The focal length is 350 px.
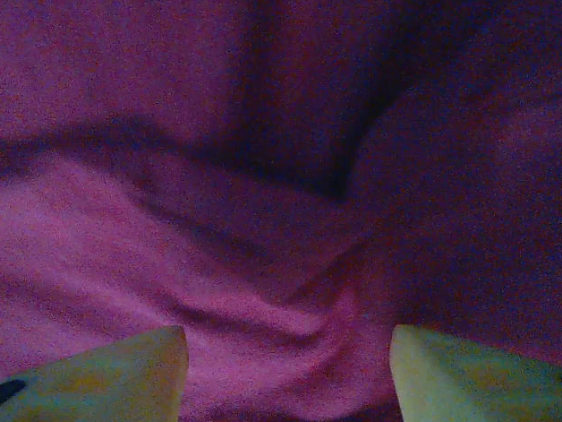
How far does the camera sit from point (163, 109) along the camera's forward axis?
0.097 meters

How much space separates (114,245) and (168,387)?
53 millimetres

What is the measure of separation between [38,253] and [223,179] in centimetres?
7.3

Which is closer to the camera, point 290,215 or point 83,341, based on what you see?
point 290,215

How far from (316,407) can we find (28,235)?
11.7 cm

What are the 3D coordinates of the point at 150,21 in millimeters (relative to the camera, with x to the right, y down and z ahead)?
(-33, -48, 88)

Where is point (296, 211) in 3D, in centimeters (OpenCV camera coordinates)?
(0.4, 0.0, 9.7)

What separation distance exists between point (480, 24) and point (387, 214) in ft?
0.156

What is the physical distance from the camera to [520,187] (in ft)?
0.276

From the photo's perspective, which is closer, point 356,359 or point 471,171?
point 471,171

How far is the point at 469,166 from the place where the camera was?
86 mm

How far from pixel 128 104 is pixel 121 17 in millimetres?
22

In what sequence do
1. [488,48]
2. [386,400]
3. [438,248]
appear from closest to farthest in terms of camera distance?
[488,48] → [438,248] → [386,400]

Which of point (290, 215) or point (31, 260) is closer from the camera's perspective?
point (290, 215)

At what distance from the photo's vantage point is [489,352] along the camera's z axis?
0.072m

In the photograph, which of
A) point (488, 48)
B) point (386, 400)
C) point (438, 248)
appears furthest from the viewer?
point (386, 400)

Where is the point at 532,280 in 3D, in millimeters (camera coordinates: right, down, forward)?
(67, 19, 92)

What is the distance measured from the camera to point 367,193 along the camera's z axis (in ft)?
0.299

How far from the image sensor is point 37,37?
0.091 meters

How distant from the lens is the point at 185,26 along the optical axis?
8.8 cm

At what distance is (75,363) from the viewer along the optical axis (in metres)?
0.071

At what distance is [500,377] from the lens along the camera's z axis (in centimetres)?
6.7

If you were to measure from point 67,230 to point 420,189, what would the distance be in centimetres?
10.9
